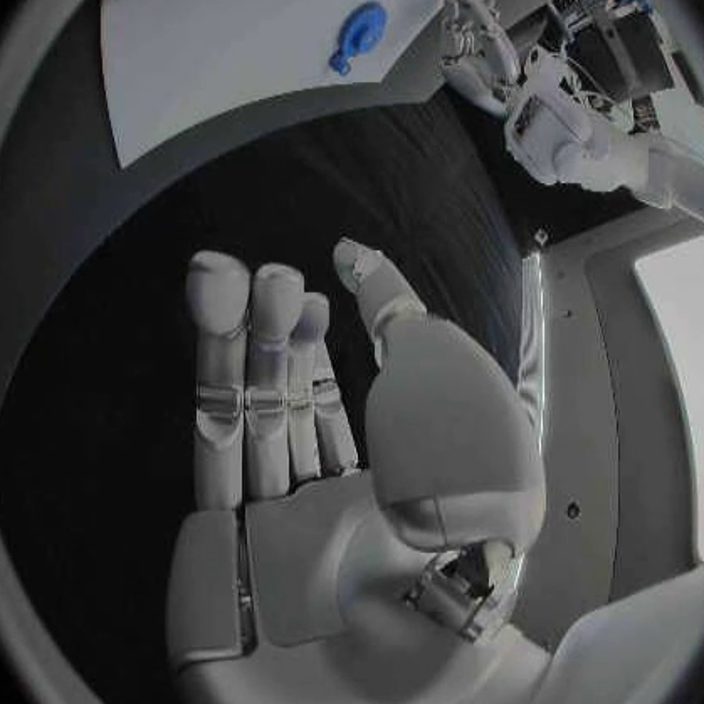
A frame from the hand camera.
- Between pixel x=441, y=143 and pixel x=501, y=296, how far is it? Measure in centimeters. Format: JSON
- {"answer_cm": 113.2}
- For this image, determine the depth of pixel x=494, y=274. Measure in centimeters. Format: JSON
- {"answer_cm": 162.8}
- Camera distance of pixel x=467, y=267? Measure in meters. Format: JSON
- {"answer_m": 1.306}
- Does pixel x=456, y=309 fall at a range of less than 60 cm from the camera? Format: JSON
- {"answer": false}
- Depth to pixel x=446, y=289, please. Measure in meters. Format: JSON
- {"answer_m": 1.103}
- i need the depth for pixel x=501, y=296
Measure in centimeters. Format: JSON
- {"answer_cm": 167.9}
